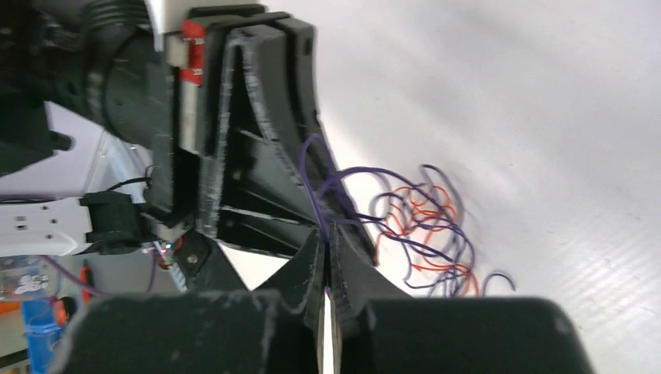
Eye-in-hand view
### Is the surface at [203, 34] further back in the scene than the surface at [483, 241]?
no

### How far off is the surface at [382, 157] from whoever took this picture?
Seen from the camera, the surface at [382, 157] lies at a depth of 35.0 centimetres.

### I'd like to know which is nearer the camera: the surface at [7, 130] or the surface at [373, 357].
Depth-wise, of the surface at [7, 130] and the surface at [373, 357], the nearer is the surface at [373, 357].

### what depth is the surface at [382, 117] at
The estimated depth of the surface at [382, 117] from the camera is 34.8 centimetres.

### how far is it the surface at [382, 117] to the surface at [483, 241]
The estimated distance from the surface at [483, 241] to the surface at [382, 117] is 15.5 centimetres.

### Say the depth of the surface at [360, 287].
The camera is separated from the surface at [360, 287] by 7.8 centimetres.

